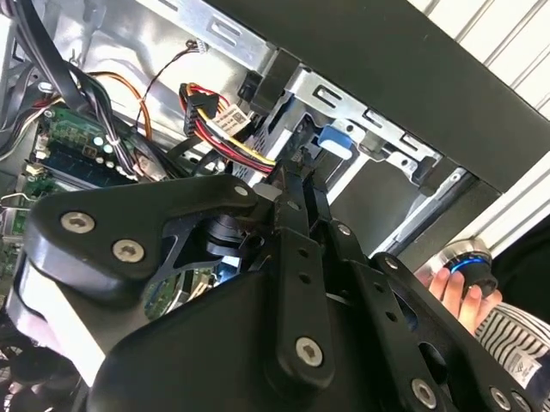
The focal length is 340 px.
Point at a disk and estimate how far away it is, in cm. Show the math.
Pixel: (334, 142)
Edges: (319, 133), (352, 150)
Span in pixels = √((352 - 319)² + (150 - 133)²) = 37 px
Actual span ≈ 1.7 cm
Depth = focal length × actual span / span in pixels = 340 × 1.7 / 37 = 15.6 cm
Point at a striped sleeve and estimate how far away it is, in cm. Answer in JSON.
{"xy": [507, 339], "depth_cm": 68.7}
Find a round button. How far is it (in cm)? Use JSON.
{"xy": [468, 258], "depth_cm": 41.6}
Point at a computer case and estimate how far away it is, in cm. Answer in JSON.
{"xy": [387, 51], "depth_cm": 12.6}
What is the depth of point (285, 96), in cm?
20.5
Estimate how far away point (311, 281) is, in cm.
8.2
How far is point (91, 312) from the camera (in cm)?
6.5
